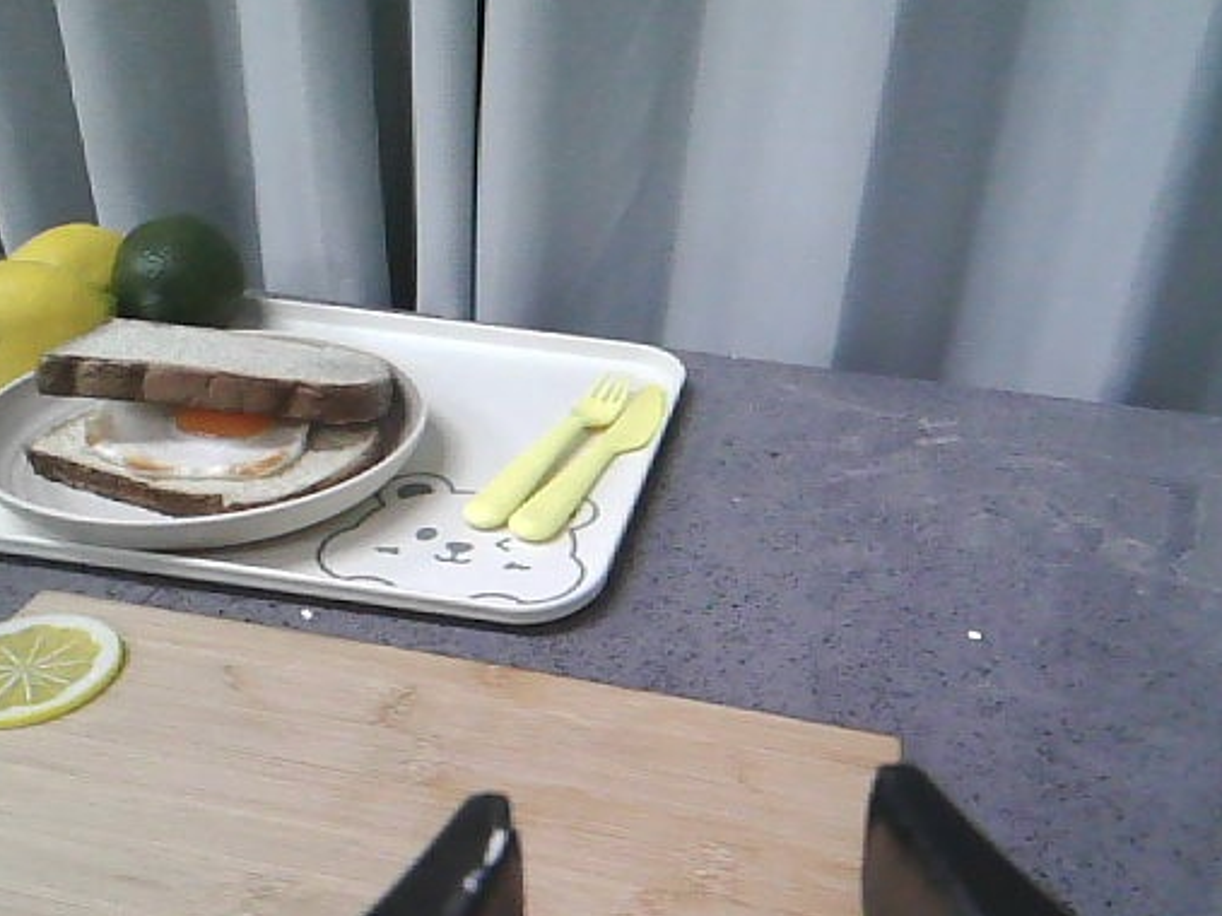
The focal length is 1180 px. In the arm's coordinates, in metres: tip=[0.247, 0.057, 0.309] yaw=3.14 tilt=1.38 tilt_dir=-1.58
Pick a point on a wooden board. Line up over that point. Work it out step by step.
Wooden board: pixel (143, 859)
Where the gripper would land: below the picture
Gap right in the picture ≈ -0.156 m
Gap up in the picture ≈ 0.166 m
Picture right, in the arm's axes = (cos(yaw), sin(yaw)) = (cos(3.14), sin(3.14)) = (-1.000, 0.002)
Picture up, in the arm's axes = (-sin(yaw), cos(yaw)) = (-0.002, -1.000)
Move = gap right * picture right + gap up * picture up = -0.156 * (-1.000, 0.002) + 0.166 * (-0.002, -1.000) = (0.156, -0.166) m
New position = tip + move = (0.247, 0.057) + (0.156, -0.166) = (0.403, -0.109) m
Distance to move = sqrt(0.156^2 + (-0.166)^2) = 0.228 m
Lined up already (within 0.02 m)? 0.228 >= 0.02, so no
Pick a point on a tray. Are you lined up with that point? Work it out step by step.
Tray: pixel (406, 553)
Where the gripper would land: below the picture
Gap right in the picture ≈ -0.118 m
Gap up in the picture ≈ 0.350 m
Picture right, in the arm's axes = (cos(yaw), sin(yaw)) = (cos(3.14), sin(3.14)) = (-1.000, 0.002)
Picture up, in the arm's axes = (-sin(yaw), cos(yaw)) = (-0.002, -1.000)
Move = gap right * picture right + gap up * picture up = -0.118 * (-1.000, 0.002) + 0.350 * (-0.002, -1.000) = (0.117, -0.350) m
New position = tip + move = (0.247, 0.057) + (0.117, -0.350) = (0.364, -0.293) m
Distance to move = sqrt(0.117^2 + (-0.350)^2) = 0.369 m
Lined up (within 0.02 m)? 0.369 >= 0.02, so no
